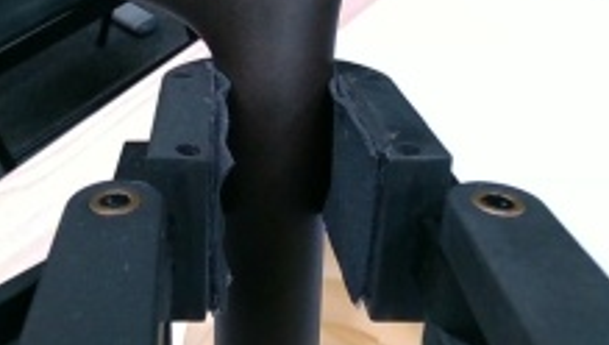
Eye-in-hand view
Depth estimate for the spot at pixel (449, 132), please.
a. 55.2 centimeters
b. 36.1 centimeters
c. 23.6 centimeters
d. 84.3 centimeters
b. 36.1 centimeters
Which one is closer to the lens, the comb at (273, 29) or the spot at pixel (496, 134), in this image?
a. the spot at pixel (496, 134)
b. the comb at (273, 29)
b. the comb at (273, 29)
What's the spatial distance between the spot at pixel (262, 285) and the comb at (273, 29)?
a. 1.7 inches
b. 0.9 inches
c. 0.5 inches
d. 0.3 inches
a. 1.7 inches
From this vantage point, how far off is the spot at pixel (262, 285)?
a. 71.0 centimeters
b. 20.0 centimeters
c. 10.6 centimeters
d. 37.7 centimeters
c. 10.6 centimeters
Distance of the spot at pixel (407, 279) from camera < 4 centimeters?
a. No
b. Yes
a. No
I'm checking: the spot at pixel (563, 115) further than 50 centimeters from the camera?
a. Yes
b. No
b. No
